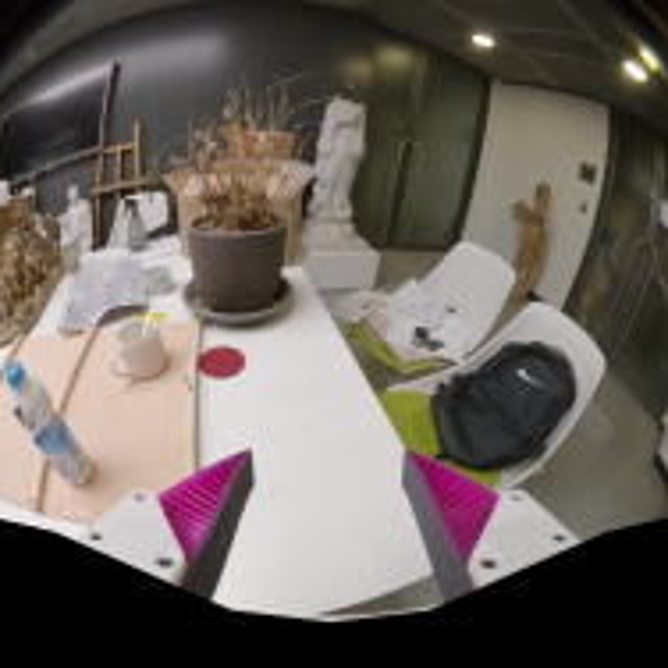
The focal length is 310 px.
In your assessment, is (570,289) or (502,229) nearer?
(570,289)

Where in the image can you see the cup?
[136,349]

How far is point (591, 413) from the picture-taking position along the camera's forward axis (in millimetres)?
1580

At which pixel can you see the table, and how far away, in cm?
[307, 424], 47.1 cm

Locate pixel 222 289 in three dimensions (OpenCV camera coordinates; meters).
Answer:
(-0.236, -0.095, 0.623)

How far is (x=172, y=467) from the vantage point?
0.362 m

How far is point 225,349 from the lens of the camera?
585 mm

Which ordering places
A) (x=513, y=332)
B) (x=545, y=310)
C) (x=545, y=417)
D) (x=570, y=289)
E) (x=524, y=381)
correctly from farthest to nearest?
(x=570, y=289) → (x=513, y=332) → (x=545, y=310) → (x=524, y=381) → (x=545, y=417)

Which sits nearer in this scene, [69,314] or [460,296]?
[69,314]

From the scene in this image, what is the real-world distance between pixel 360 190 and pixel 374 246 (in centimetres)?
73.2

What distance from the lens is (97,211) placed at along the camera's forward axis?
1.899 meters

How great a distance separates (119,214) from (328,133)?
160.5 cm

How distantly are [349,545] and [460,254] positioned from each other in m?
1.298

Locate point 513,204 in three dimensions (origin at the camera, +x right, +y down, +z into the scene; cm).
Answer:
(217.1, -158.0, 305.4)

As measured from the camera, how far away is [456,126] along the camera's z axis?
2886 millimetres

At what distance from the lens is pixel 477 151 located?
124.27 inches

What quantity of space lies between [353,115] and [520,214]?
216.7cm

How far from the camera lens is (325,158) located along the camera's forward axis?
2.115 meters

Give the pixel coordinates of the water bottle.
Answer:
(47,424)

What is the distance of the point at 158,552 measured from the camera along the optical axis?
0.195 feet
